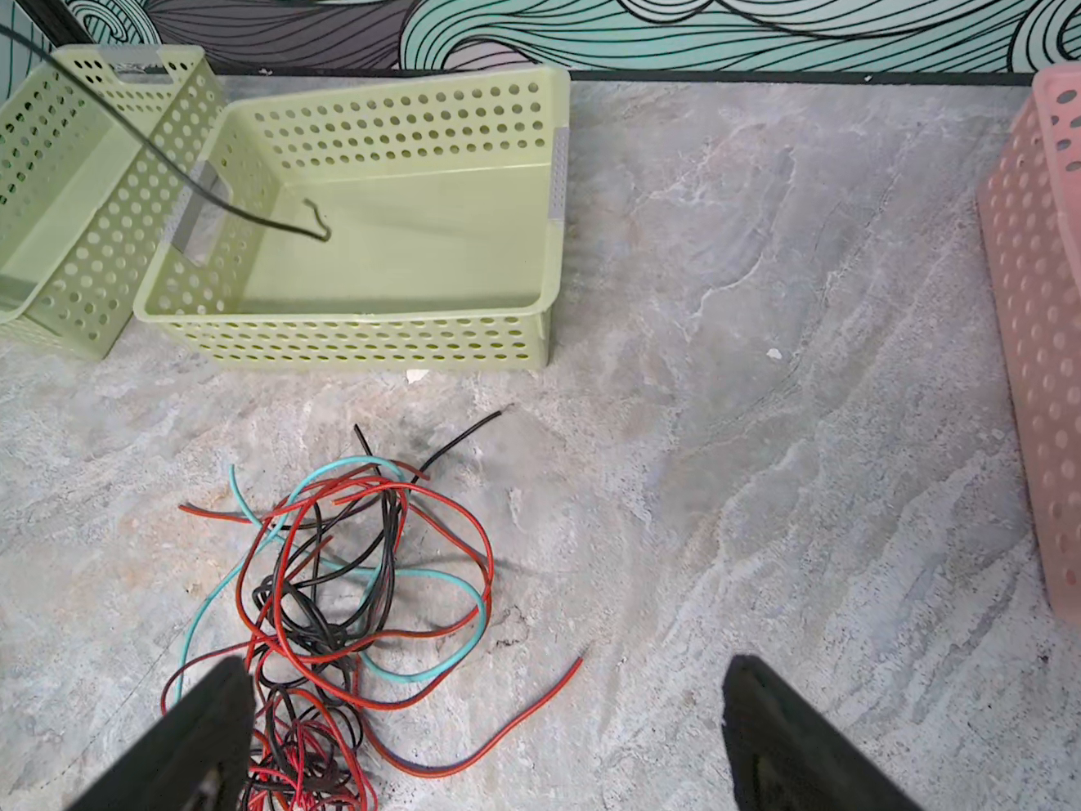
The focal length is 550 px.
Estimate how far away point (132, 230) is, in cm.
49.8
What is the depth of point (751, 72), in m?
0.51
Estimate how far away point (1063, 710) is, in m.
0.27
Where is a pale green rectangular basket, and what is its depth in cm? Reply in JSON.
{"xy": [428, 165], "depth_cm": 50.1}
